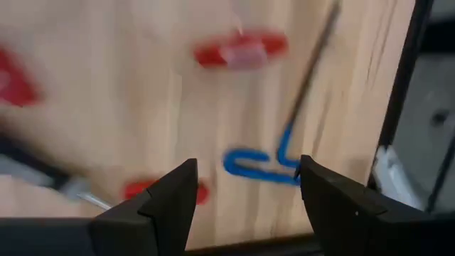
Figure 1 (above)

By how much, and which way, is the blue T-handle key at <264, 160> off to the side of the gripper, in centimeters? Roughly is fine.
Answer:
3 cm to the right
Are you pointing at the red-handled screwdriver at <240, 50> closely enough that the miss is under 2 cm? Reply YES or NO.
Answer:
NO
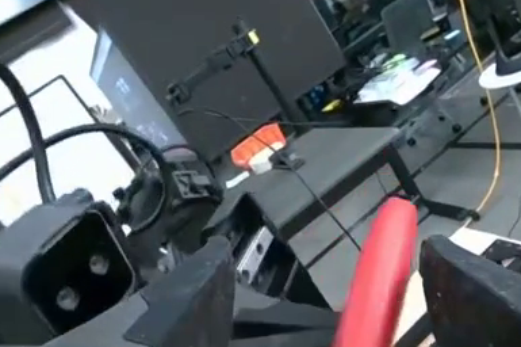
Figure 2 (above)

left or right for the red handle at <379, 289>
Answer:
Right
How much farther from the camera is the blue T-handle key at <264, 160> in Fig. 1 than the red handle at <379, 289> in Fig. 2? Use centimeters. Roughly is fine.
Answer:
13 cm
